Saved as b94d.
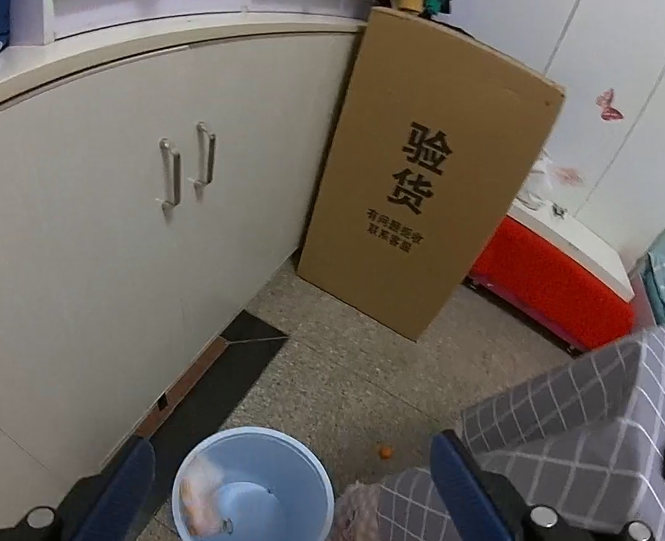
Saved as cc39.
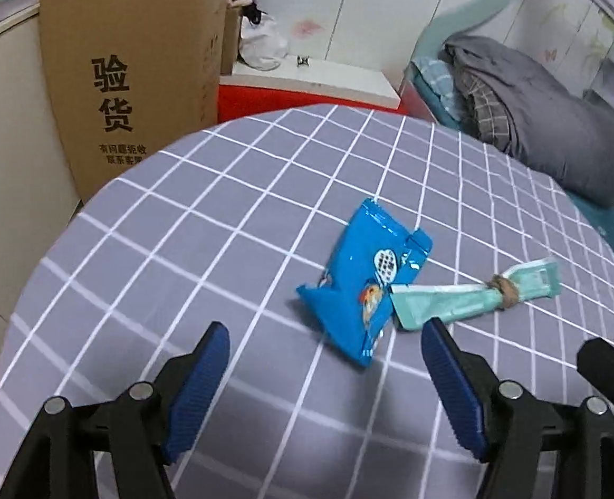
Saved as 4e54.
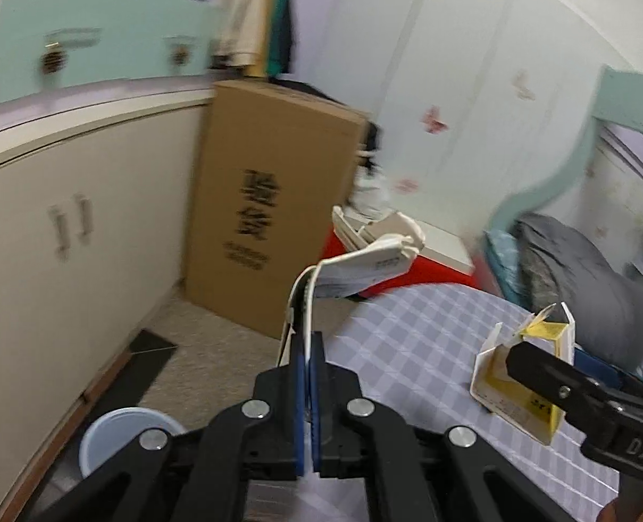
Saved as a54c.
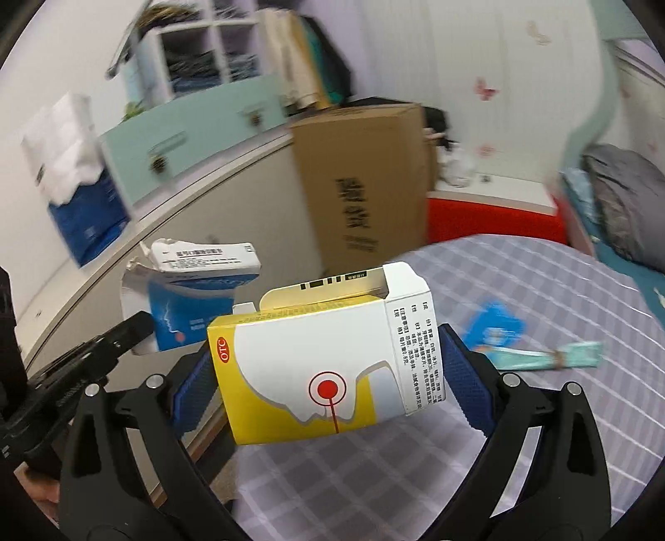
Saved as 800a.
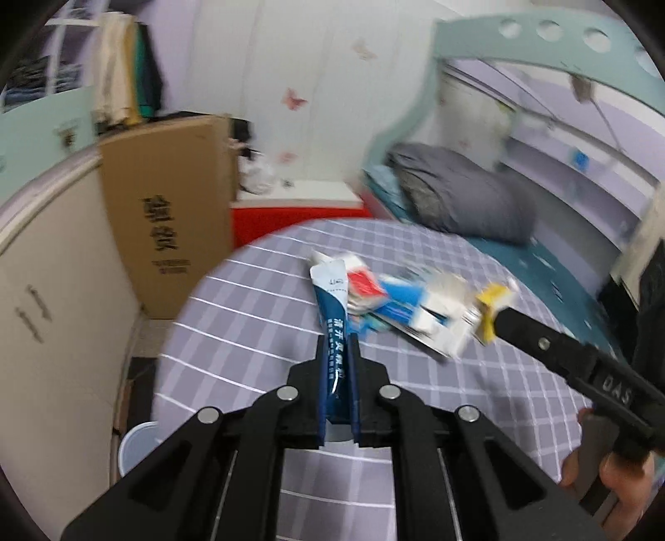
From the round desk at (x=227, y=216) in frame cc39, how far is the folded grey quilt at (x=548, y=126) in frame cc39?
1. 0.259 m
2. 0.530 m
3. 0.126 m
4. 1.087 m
4.

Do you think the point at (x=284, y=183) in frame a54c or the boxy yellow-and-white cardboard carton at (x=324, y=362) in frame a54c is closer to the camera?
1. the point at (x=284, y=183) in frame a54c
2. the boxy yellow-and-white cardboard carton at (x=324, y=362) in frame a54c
2.

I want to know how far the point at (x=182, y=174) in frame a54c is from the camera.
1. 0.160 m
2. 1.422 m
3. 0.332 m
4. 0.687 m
4.

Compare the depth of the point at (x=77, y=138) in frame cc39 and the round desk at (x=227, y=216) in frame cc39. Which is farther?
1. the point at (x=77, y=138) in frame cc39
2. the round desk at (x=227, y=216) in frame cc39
1.

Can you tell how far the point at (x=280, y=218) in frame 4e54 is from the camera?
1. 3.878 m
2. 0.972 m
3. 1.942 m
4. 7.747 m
2.

